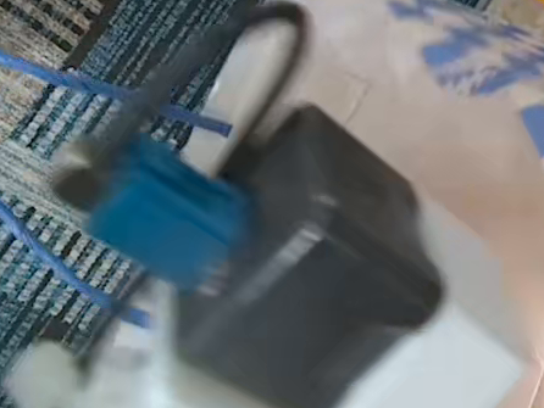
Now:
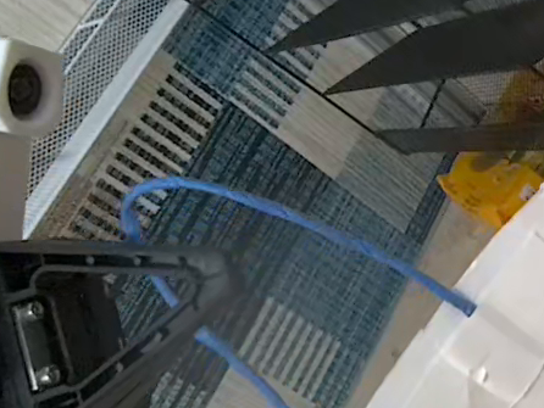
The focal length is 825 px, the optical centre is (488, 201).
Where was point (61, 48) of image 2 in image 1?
out of view
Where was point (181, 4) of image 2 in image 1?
out of view
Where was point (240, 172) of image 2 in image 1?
out of view
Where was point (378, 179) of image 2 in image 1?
out of view
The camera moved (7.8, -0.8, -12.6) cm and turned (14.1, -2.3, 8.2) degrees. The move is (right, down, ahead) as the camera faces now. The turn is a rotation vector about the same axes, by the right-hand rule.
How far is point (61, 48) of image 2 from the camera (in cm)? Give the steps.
Same point in image 1: out of view, so can't triangulate
Depth ≈ 78.1 cm
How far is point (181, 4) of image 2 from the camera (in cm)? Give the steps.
Same point in image 1: out of view, so can't triangulate
Depth ≈ 73.6 cm
